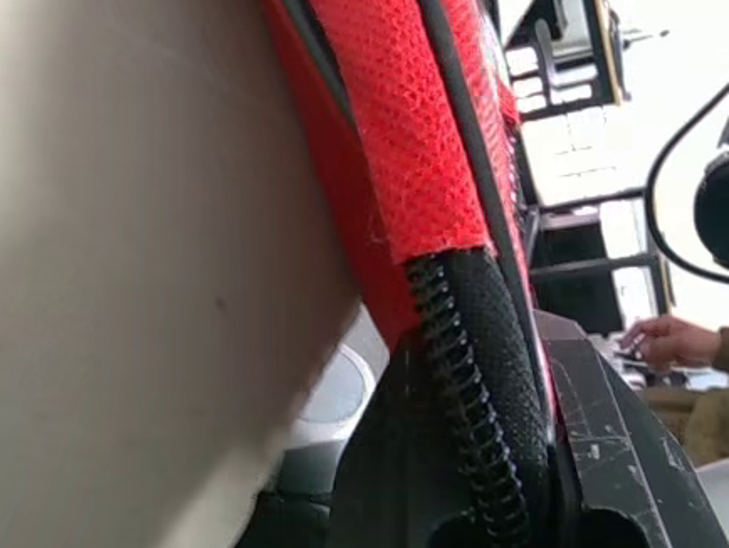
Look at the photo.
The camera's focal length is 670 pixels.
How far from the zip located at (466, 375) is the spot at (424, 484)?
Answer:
about 1.1 cm
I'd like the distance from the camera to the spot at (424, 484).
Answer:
about 6.0 cm
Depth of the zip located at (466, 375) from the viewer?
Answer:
about 6.2 cm
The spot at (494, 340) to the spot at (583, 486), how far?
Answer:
about 1.5 cm
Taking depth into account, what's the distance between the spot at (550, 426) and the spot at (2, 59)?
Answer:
about 7.5 cm
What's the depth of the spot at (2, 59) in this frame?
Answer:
about 8.0 cm
